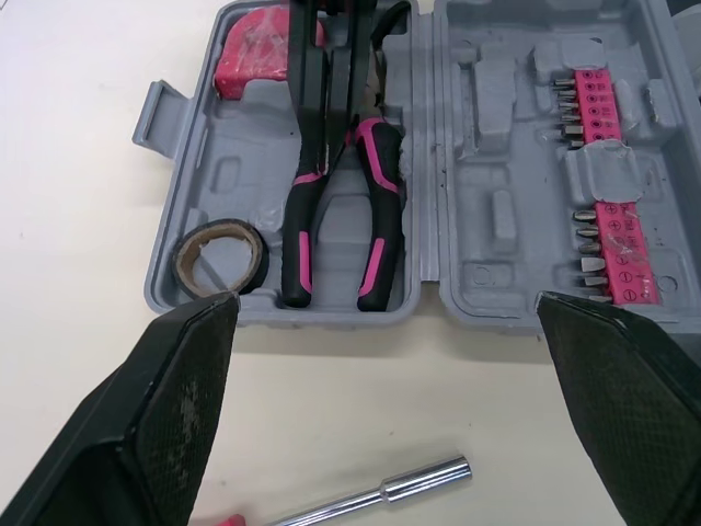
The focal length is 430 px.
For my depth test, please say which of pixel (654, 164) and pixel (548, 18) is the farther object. My answer is pixel (548, 18).
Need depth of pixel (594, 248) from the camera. Approximately 181 mm.
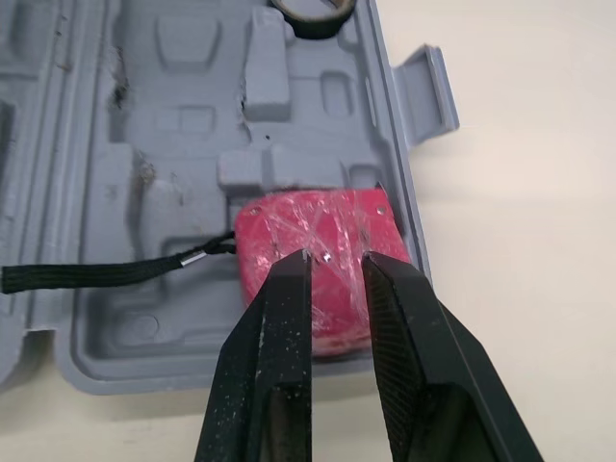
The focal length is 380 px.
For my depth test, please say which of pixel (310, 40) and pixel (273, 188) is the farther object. My answer is pixel (310, 40).
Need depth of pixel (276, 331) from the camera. Approximately 65 mm.
